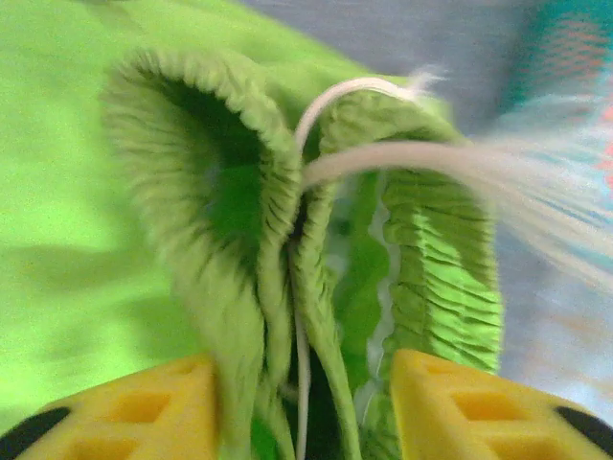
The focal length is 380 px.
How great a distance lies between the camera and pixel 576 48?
34.1cm

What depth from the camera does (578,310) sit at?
563mm

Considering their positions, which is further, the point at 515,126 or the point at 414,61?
the point at 515,126

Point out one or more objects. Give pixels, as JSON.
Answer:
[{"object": "ruffled waistband", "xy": [202, 192]}]

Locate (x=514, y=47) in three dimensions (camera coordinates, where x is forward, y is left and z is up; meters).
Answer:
(0.379, -0.209, 0.183)

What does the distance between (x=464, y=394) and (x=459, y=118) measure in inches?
12.71

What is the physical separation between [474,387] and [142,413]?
0.202ft

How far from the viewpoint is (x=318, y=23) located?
9.59 inches

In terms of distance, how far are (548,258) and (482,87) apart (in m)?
0.272

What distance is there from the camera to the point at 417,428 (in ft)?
0.233

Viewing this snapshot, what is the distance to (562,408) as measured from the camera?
0.063 metres

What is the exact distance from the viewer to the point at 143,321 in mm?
192

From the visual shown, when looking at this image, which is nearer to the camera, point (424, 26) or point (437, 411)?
point (437, 411)

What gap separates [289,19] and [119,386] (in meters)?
0.228

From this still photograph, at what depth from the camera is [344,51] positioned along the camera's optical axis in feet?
0.848

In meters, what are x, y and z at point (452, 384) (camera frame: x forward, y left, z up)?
(0.070, -0.027, -0.030)

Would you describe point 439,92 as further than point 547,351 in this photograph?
No

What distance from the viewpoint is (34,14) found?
5.93 inches
